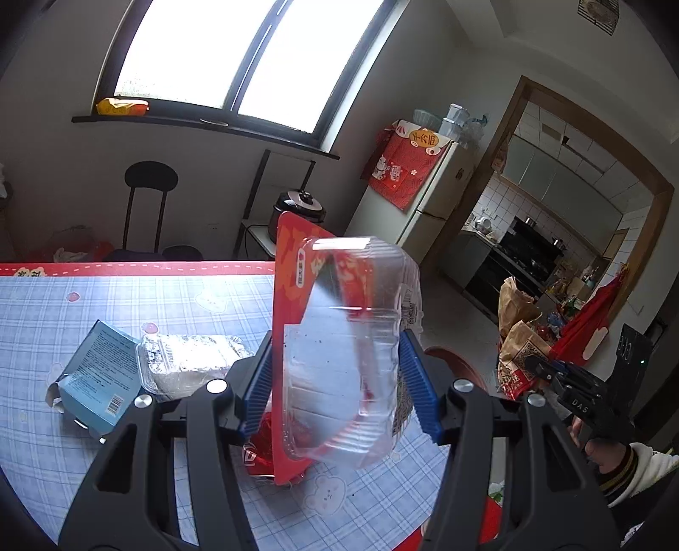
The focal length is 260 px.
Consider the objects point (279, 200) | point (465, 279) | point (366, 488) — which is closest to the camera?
point (366, 488)

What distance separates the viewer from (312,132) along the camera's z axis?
1.561m

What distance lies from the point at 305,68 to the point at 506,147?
1631mm

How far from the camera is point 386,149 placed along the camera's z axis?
164.2 centimetres

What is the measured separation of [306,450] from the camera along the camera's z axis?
0.361 ft

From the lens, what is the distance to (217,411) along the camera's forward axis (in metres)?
0.067

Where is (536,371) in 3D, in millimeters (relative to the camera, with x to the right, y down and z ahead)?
(220, 111, 216)

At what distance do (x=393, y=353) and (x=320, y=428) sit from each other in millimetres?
52

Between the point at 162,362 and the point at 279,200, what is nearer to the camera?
the point at 162,362

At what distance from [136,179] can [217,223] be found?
621mm

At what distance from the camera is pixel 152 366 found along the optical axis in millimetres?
240

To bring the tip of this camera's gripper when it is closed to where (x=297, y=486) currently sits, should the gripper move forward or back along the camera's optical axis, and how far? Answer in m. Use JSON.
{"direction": "forward", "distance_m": 0.118}

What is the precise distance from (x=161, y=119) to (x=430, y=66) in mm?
1945

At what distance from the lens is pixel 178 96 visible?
33.58 inches

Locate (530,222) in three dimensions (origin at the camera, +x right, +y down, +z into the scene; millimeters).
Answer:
(2646, -692, 2887)

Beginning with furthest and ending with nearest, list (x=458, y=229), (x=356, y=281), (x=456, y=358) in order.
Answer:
(x=458, y=229), (x=456, y=358), (x=356, y=281)

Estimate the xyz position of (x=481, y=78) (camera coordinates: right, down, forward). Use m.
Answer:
(1.174, -1.619, 1.480)

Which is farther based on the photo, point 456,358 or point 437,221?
point 437,221

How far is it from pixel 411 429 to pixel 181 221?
1.365m

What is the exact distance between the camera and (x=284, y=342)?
117 mm

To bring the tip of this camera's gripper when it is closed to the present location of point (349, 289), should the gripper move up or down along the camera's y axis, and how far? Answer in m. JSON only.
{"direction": "up", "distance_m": 0.027}

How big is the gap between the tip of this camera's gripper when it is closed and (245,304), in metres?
0.407

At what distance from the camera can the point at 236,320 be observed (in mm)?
449

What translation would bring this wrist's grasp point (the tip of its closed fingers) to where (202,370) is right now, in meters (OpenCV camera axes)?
(-0.172, 0.088, 0.149)

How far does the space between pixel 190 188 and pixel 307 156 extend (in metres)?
0.717

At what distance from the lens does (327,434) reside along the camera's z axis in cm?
10.9
